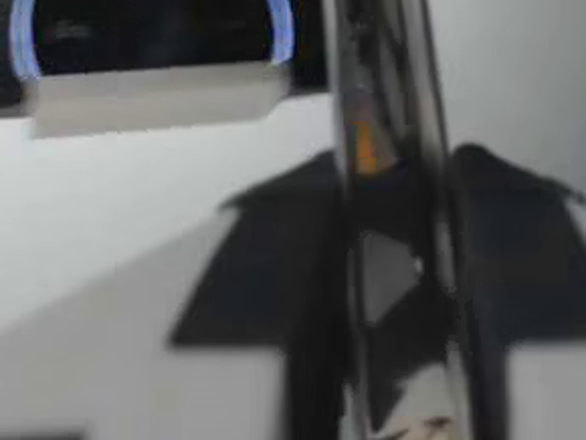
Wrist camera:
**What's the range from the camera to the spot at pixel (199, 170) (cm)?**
71.2 centimetres

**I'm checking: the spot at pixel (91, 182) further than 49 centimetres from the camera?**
Yep

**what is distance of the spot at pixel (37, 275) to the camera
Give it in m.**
0.714 metres

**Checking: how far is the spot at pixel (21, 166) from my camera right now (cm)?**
73.9 centimetres

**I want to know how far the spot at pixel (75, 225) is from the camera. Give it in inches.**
28.3 inches

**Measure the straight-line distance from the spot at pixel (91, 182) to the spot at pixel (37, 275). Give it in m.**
0.058 metres

